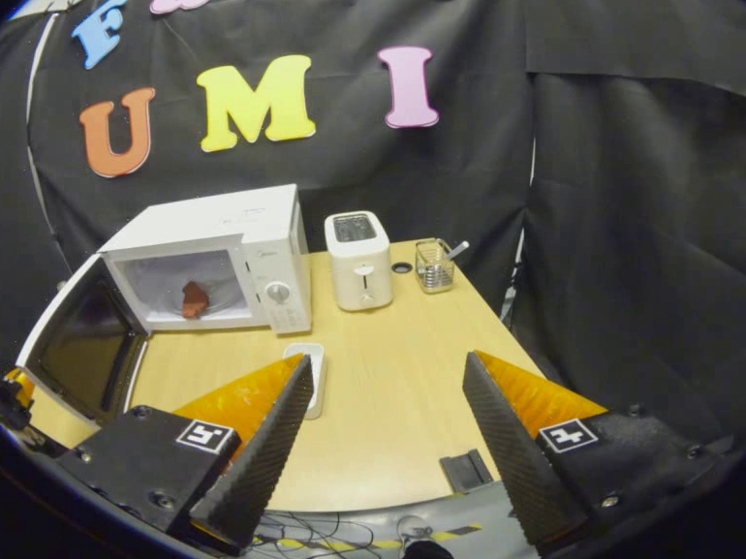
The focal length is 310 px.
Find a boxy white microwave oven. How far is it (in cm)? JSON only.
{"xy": [221, 242], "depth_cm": 49.4}
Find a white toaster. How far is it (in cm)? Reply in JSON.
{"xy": [358, 247], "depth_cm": 62.4}
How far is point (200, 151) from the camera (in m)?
0.814
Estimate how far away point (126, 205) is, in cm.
81.2
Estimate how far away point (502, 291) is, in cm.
131.5
